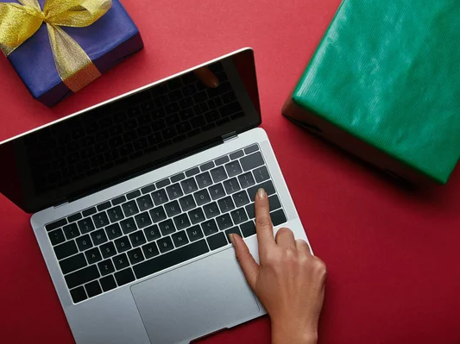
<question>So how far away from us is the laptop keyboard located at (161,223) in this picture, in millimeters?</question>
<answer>820 mm</answer>
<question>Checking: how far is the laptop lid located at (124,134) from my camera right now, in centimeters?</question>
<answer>75.6 cm</answer>
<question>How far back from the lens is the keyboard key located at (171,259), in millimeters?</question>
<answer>821 mm</answer>
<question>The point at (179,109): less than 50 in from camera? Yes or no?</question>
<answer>yes</answer>
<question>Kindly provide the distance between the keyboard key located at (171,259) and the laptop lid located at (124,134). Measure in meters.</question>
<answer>0.166 m</answer>
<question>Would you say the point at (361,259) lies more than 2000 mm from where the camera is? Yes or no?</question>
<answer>no</answer>
